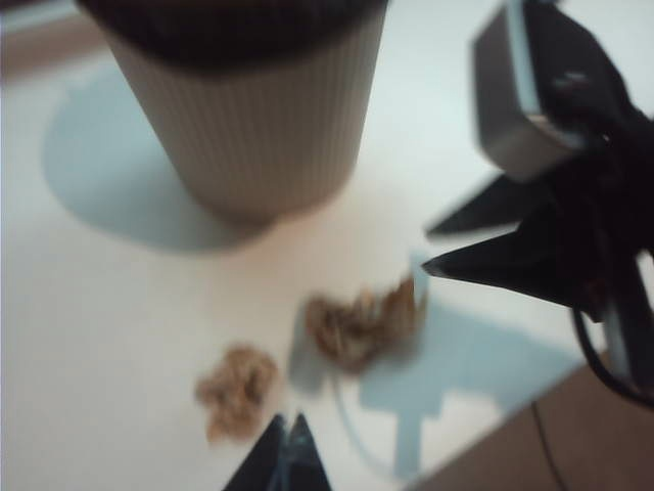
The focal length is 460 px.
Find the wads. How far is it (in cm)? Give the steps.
Position in the image: (237, 387)
Endpoints: (197, 383), (266, 404)
Size in pixels = √((266 − 197)² + (404 − 383)²) = 72 px
Real size ≈ 5.4 cm
Distance = focal length × real size / size in pixels = 460 × 5.4 / 72 = 34.5 cm
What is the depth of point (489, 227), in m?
0.245
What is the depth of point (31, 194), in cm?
46.4
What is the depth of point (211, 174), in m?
0.387
